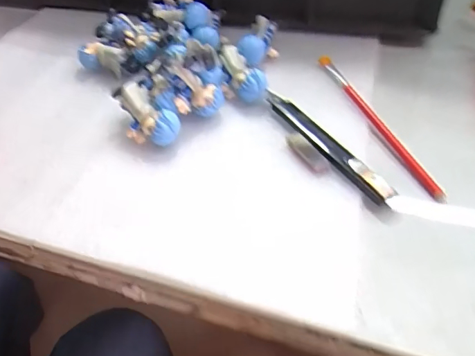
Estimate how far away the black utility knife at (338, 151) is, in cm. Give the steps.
Edges: (267, 91), (387, 198)
Actual span across the line of sight ≈ 12.1 cm
Apparent span = sqrt((387 - 267)^2 + (198 - 91)^2) = 161 px
Focal length ≈ 450 px
Distance from the camera = focal length * actual span / apparent span = 450 * 12.1 / 161 = 33.8 cm
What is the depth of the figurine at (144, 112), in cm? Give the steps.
Edges: (113, 91), (174, 142)
Actual span across the line of sight ≈ 6.3 cm
Apparent span = sqrt((174 - 113)^2 + (142 - 91)^2) = 80 px
Distance from the camera = focal length * actual span / apparent span = 450 * 6.3 / 80 = 35.4 cm
